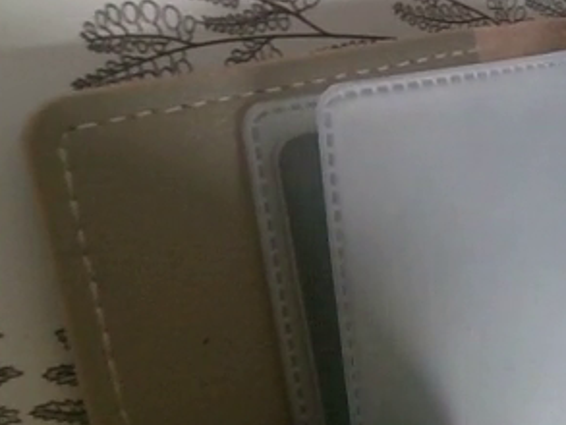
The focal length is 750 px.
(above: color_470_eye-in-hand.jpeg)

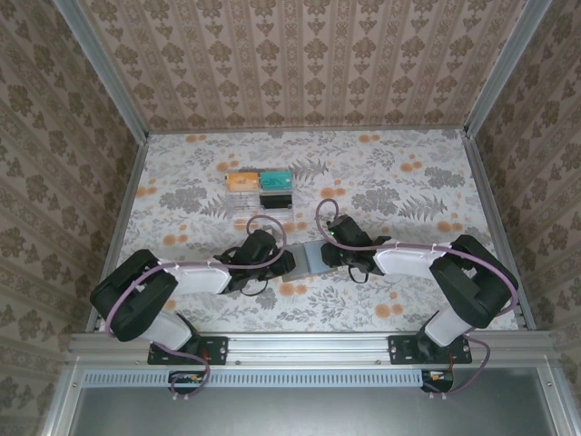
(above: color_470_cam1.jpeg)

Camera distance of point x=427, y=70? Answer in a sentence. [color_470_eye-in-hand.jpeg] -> I'd estimate 4.1 inches.
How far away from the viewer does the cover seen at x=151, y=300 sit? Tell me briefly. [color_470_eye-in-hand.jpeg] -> 3.5 inches.
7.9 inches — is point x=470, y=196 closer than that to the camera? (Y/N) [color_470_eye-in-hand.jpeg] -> Y.
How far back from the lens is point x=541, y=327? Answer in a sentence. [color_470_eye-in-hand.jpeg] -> That's 4.3 inches.
